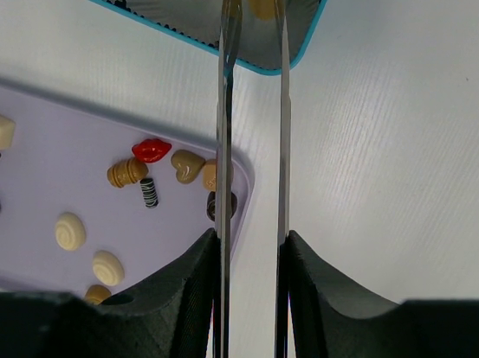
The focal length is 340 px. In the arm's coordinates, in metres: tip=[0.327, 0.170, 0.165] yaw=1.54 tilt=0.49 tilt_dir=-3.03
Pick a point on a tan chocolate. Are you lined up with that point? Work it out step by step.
Tan chocolate: pixel (128, 171)
Going straight down, the gripper lands at: (267, 150)
Gap right in the picture ≈ -0.116 m
Gap up in the picture ≈ -0.018 m
Picture right, in the arm's axes = (cos(yaw), sin(yaw)) = (cos(1.54), sin(1.54)) = (0.031, 1.000)
Picture up, in the arm's axes = (-sin(yaw), cos(yaw)) = (-1.000, 0.031)
Move = gap right * picture right + gap up * picture up = -0.116 * (0.031, 1.000) + (-0.018) * (-1.000, 0.031) = (0.014, -0.117) m
New position = tip + move = (0.327, 0.170) + (0.014, -0.117) = (0.341, 0.053) m
Length of the move = sqrt(0.014^2 + (-0.117)^2) = 0.118 m
Lined up (within 0.02 m)? 0.118 >= 0.02, so no
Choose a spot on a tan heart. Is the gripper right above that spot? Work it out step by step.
Tan heart: pixel (188, 163)
Going straight down, the gripper lands at: (267, 150)
Gap right in the picture ≈ -0.066 m
Gap up in the picture ≈ -0.010 m
Picture right, in the arm's axes = (cos(yaw), sin(yaw)) = (cos(1.54), sin(1.54)) = (0.031, 1.000)
Picture up, in the arm's axes = (-sin(yaw), cos(yaw)) = (-1.000, 0.031)
Move = gap right * picture right + gap up * picture up = -0.066 * (0.031, 1.000) + (-0.010) * (-1.000, 0.031) = (0.008, -0.066) m
New position = tip + move = (0.327, 0.170) + (0.008, -0.066) = (0.335, 0.104) m
Length of the move = sqrt(0.008^2 + (-0.066)^2) = 0.066 m
Lined up (within 0.02 m)? 0.066 >= 0.02, so no
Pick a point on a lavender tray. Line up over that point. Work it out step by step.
Lavender tray: pixel (51, 173)
Going straight down, the gripper lands at: (267, 150)
Gap right in the picture ≈ -0.195 m
Gap up in the picture ≈ -0.025 m
Picture right, in the arm's axes = (cos(yaw), sin(yaw)) = (cos(1.54), sin(1.54)) = (0.031, 1.000)
Picture up, in the arm's axes = (-sin(yaw), cos(yaw)) = (-1.000, 0.031)
Move = gap right * picture right + gap up * picture up = -0.195 * (0.031, 1.000) + (-0.025) * (-1.000, 0.031) = (0.019, -0.196) m
New position = tip + move = (0.327, 0.170) + (0.019, -0.196) = (0.346, -0.026) m
Length of the move = sqrt(0.019^2 + (-0.196)^2) = 0.197 m
Already lined up (within 0.02 m)? 0.197 >= 0.02, so no
